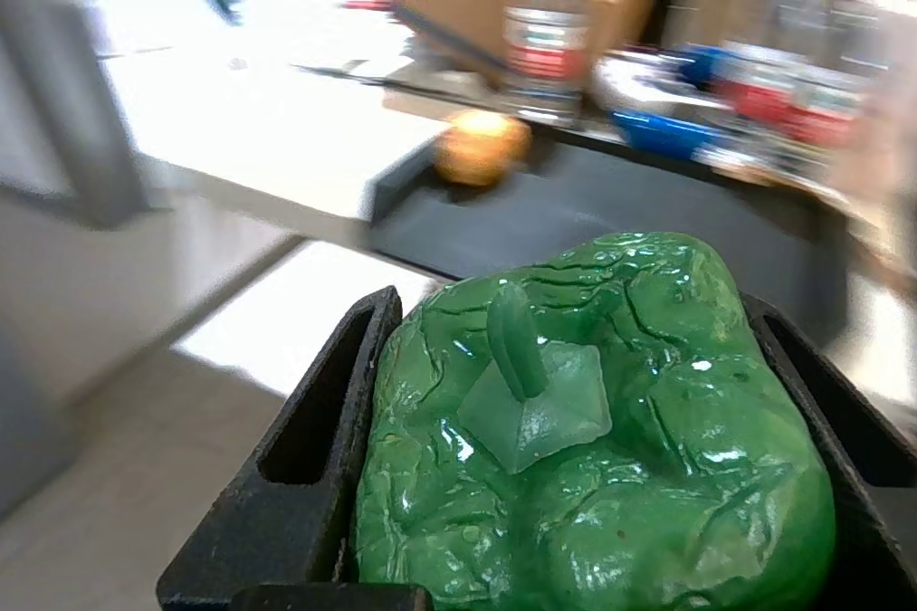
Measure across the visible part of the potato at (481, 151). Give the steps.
Actual size ≈ 7.7 cm
Opposite edges: (474, 188), (490, 111)
Size in the image = √((490 - 474)² + (188 - 111)²) = 79 px
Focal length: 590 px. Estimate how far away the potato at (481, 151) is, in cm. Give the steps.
Depth = focal length × actual size / size in the image = 590 × 7.7 / 79 = 57.5 cm
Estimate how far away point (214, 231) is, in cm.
145.9
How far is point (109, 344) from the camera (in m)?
1.31
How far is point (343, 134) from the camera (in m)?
0.66
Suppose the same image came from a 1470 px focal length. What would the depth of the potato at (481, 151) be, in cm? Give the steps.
Depth = focal length × actual size / size in the image = 1470 × 7.7 / 79 = 143.3 cm
